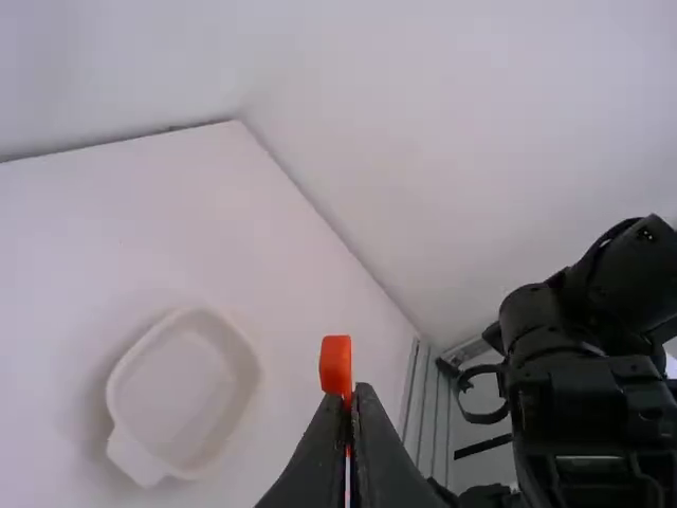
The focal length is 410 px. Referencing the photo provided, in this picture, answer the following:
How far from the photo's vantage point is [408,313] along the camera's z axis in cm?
103.7

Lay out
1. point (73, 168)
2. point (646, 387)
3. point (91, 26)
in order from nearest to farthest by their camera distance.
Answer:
point (646, 387) → point (91, 26) → point (73, 168)

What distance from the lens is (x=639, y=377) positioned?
0.611 ft

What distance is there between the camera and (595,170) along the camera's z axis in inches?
32.06

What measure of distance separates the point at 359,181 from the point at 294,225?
0.185m

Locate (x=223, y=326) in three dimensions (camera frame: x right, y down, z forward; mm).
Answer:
(-158, 87, 525)

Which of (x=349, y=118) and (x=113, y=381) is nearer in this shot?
(x=113, y=381)

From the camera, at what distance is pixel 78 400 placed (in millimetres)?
383

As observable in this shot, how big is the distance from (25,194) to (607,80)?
0.927m

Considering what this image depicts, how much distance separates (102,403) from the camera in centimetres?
39.6

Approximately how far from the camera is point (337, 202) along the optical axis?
0.976m

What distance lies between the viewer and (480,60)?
0.797 meters

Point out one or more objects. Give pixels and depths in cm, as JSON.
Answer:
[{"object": "small white dish", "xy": [181, 392], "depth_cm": 46.4}]

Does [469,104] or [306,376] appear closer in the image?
[306,376]

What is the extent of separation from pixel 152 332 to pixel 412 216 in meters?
0.643

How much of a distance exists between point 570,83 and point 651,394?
0.764m

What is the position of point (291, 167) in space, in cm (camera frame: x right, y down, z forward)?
(-13.4, -21.5, 98.3)

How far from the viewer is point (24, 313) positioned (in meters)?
0.390
